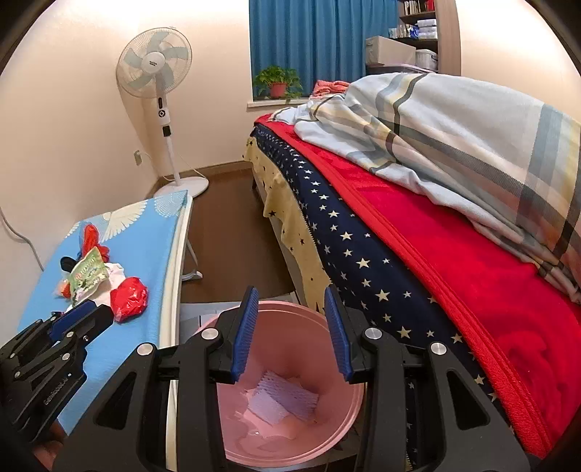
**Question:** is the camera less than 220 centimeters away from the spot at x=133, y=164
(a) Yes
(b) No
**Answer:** (a)

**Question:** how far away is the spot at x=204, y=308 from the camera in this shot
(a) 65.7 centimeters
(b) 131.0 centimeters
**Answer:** (a)

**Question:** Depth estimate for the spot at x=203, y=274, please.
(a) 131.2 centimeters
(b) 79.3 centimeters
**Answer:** (b)

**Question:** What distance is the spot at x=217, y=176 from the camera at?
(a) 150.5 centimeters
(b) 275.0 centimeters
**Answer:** (a)

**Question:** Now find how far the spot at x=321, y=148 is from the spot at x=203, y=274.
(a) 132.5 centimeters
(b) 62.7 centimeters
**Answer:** (b)

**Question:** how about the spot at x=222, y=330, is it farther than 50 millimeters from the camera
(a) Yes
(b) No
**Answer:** (a)

